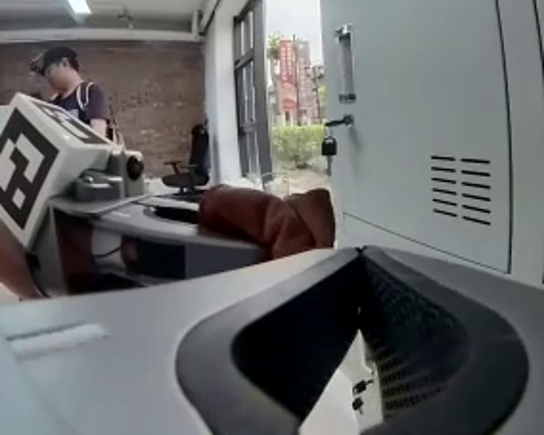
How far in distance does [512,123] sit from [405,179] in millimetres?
141

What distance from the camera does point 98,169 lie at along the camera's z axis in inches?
8.02

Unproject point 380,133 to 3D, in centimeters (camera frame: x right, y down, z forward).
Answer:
(12.5, -9.4, 31.4)

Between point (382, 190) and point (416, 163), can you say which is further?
point (382, 190)

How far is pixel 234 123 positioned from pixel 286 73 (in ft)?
4.927

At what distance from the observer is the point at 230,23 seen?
10.961ft

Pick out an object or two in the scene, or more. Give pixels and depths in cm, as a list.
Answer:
- cloth (259, 221): 17.0 cm

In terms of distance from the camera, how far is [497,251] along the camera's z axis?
8.35 inches

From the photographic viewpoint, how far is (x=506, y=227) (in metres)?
0.196

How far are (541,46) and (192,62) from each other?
4.664 metres

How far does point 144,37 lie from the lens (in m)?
3.695

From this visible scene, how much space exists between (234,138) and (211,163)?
554 mm

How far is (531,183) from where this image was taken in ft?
0.536

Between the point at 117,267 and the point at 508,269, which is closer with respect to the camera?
the point at 117,267

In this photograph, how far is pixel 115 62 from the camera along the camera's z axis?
151.73 inches

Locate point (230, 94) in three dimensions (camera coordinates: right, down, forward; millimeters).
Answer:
(-595, -1533, 3633)

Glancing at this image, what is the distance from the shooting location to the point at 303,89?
214.6 cm
